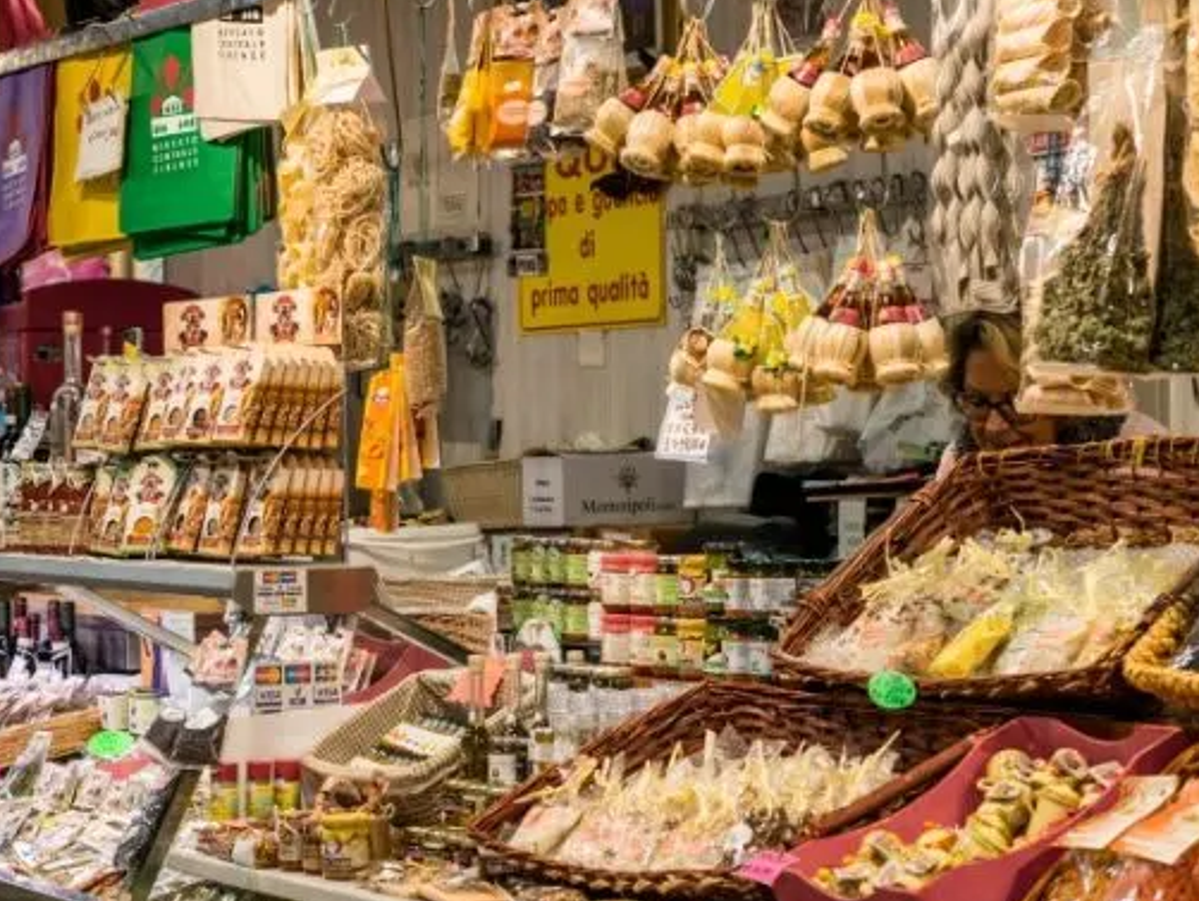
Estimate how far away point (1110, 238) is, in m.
3.166
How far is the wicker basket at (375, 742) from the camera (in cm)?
438.3
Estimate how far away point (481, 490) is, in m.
8.594
